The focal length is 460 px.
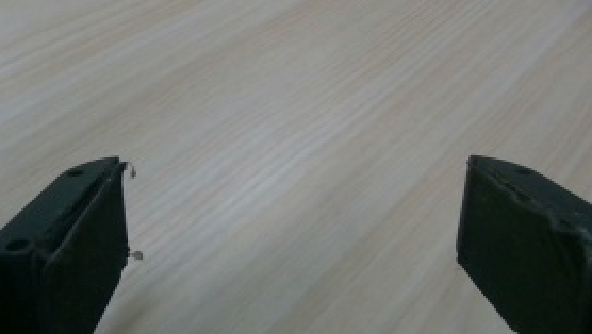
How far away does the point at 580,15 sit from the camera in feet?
0.725

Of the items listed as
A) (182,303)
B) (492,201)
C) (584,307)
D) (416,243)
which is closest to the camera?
(584,307)

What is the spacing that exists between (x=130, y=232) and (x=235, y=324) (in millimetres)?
37

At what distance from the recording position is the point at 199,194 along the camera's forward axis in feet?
0.438

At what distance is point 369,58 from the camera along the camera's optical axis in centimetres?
17.7

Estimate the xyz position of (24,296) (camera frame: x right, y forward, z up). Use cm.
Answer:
(-3.7, 6.0, -1.8)

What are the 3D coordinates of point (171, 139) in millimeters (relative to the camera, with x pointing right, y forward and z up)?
(-39, 140, 9)

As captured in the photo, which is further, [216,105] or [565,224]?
[216,105]

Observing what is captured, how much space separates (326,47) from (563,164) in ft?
0.309

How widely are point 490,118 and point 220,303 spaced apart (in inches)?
4.69

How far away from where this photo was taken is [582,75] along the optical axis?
20.0 centimetres

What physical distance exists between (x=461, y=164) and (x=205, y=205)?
0.087 m

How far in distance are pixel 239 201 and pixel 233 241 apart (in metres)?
0.013

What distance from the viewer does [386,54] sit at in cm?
18.0

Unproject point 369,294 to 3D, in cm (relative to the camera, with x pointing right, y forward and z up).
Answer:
(2.0, 13.1, -3.5)

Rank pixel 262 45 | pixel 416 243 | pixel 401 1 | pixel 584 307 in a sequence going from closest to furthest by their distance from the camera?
1. pixel 584 307
2. pixel 416 243
3. pixel 262 45
4. pixel 401 1

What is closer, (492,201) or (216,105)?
(492,201)

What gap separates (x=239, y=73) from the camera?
6.25 inches

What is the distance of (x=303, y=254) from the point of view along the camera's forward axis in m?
0.132

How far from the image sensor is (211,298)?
12.0 centimetres

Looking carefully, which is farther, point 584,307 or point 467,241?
point 467,241

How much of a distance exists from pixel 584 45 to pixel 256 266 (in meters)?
0.179

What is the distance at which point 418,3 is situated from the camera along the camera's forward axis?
20.0 centimetres
